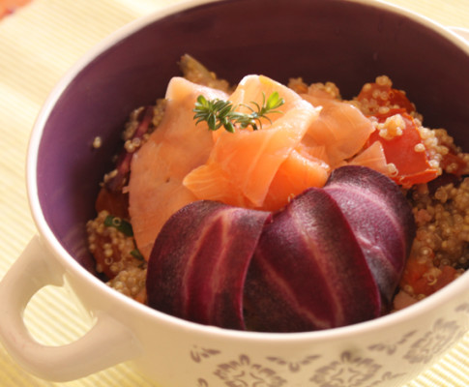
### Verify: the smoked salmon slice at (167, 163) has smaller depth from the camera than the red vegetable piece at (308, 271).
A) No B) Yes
A

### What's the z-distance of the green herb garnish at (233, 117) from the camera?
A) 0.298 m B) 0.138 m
A

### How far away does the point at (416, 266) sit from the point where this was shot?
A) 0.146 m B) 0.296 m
B

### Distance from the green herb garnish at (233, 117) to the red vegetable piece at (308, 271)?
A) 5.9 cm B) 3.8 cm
A

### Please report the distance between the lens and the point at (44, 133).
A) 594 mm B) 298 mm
B

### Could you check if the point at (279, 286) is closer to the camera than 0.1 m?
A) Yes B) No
B

